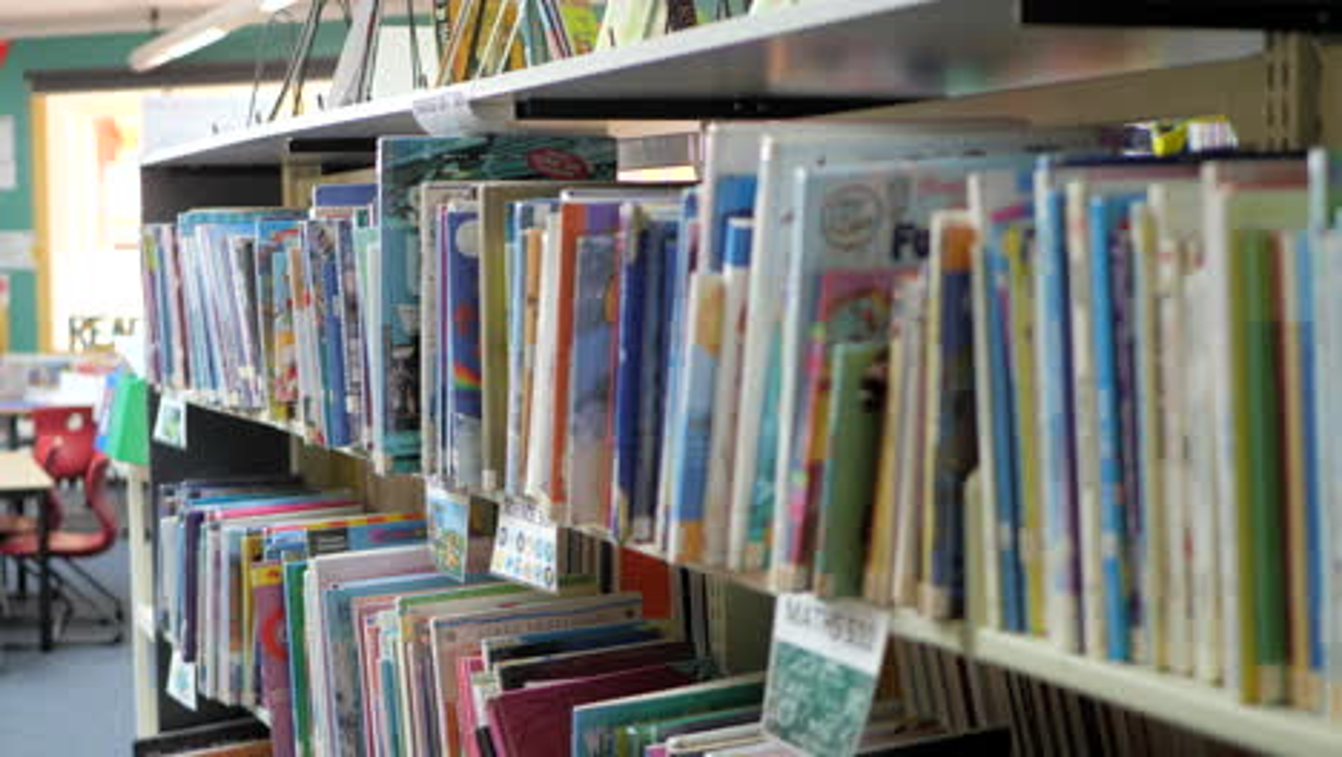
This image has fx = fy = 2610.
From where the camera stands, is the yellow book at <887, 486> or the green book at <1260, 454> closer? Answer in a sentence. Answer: That's the green book.
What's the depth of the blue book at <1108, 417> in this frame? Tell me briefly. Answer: 1.51 meters, roughly.
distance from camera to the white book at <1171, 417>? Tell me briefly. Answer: Maybe 1.48 meters.
